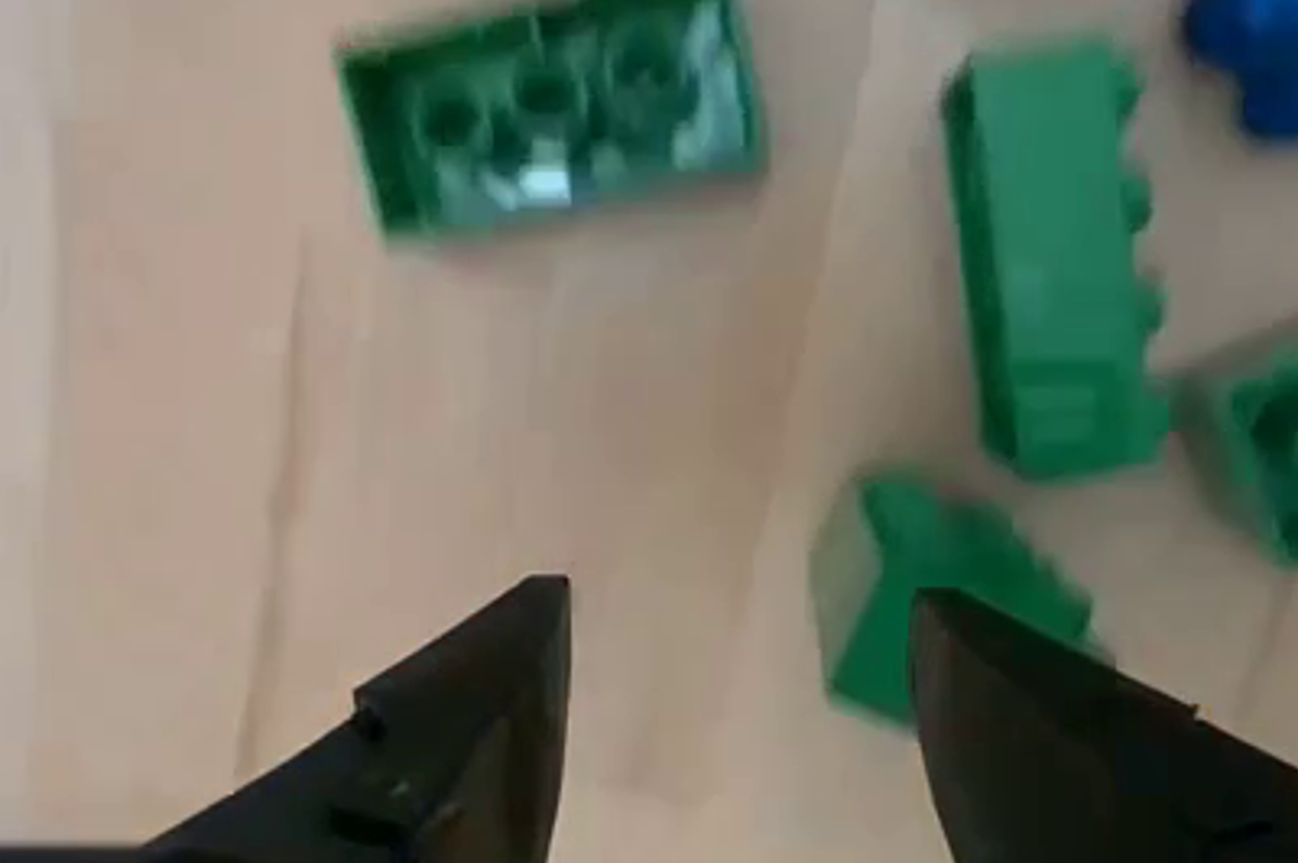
[request] Measured side to side, is the flat green brick seen at x=553, y=85 larger than 0.018m?
[reply] Yes.
[request] Which is closer to where the photo was taken from, the small green brick seen at x=881, y=618 or the flat green brick seen at x=553, y=85? Reply in plain English.
[reply] Between the small green brick seen at x=881, y=618 and the flat green brick seen at x=553, y=85, the one more in the foreground is the small green brick.
[request] What length does the flat green brick seen at x=553, y=85 have? A rough figure will do. Reply in plain English.
[reply] From one end to the other, the flat green brick seen at x=553, y=85 is roughly 0.06m.
